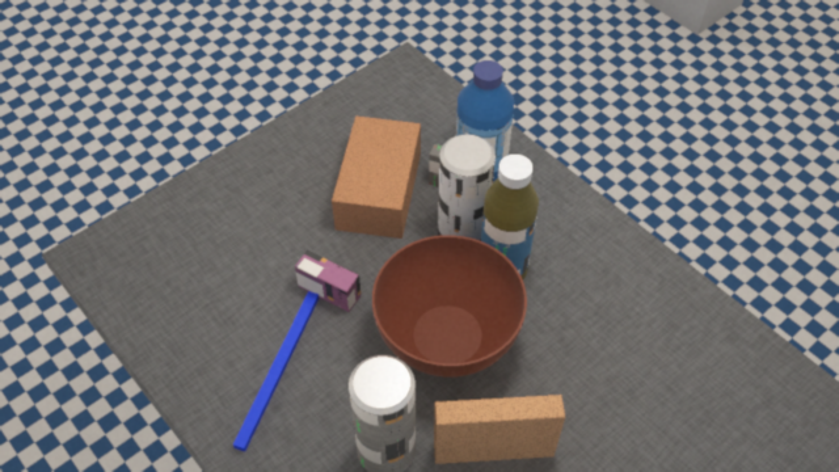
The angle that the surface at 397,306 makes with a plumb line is 38°.
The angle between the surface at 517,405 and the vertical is 90°.
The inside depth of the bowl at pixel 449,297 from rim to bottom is 6.8 centimeters.
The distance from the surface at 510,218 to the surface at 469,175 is 5.6 centimeters.
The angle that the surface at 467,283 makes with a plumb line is 39°.
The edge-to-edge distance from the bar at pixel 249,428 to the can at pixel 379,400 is 9.5 centimeters.
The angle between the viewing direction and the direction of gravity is 37°.
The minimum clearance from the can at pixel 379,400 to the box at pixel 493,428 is 1.7 centimeters.
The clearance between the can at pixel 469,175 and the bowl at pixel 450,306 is 2.8 centimeters.
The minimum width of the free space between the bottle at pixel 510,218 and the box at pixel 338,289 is 12.6 centimeters.
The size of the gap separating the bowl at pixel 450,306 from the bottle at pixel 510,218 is 0.5 centimeters.
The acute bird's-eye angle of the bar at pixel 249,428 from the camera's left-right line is 71°.
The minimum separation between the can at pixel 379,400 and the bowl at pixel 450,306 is 3.5 centimeters.
